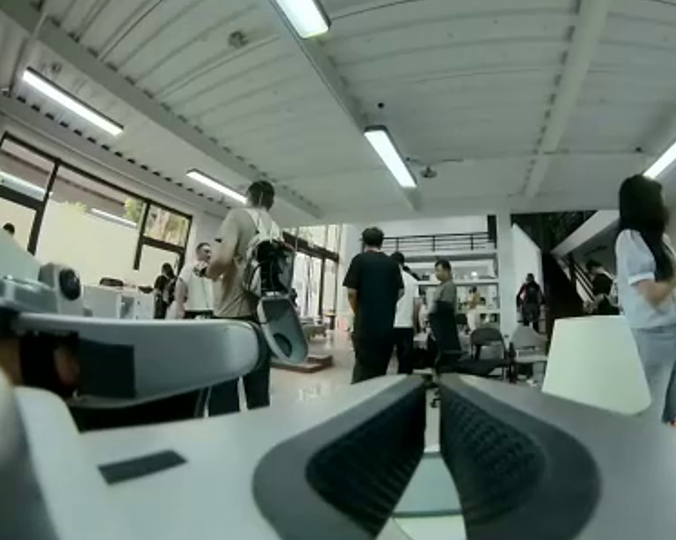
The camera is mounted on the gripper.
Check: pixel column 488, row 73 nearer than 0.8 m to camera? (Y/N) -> N.
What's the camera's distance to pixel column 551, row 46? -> 121.0 cm.
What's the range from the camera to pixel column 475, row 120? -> 227.3 cm.
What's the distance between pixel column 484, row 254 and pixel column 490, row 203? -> 96.1 cm.
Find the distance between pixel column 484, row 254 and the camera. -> 383.9 cm.
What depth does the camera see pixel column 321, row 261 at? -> 602.5 cm.
